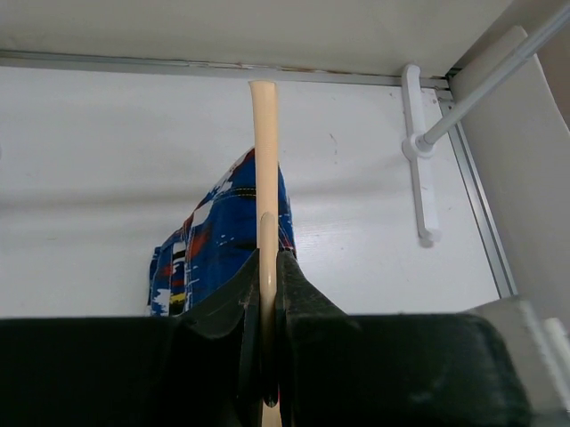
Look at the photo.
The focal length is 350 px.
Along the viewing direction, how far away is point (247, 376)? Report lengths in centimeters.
6.8 centimeters

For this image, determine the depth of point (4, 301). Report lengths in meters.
0.422 meters

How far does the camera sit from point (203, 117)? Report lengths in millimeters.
572 millimeters

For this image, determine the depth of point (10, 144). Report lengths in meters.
0.480 meters

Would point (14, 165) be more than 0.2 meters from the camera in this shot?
yep

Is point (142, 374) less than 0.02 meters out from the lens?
nope

